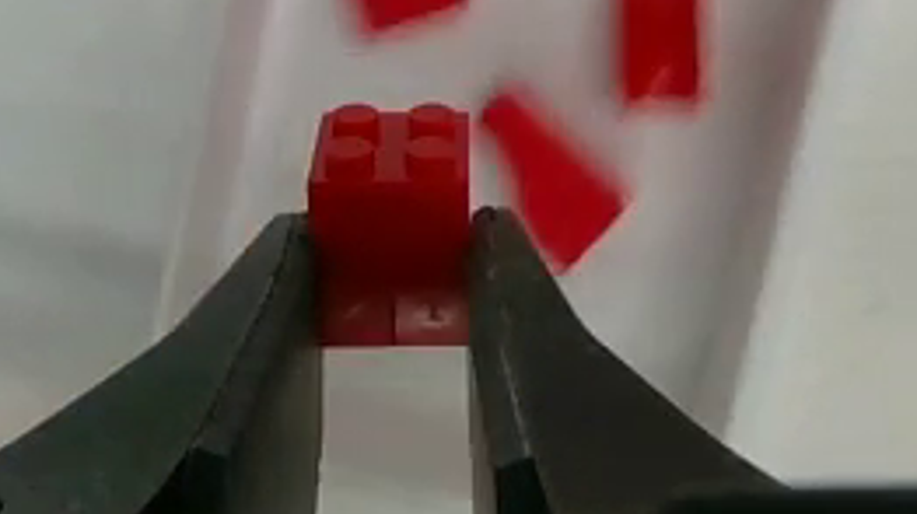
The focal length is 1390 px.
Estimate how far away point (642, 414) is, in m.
0.086
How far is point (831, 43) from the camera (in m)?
0.262
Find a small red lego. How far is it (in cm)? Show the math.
Position in the image: (568, 201)
Opposite edges: (491, 99), (596, 239)
Apparent size = √((596 − 491)² + (239 − 99)²) = 175 px
True size ≈ 3.3 cm
Distance from the camera = focal length × true size ÷ apparent size = 1390 × 3.3 ÷ 175 = 26.2 cm
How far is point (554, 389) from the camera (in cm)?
9.4
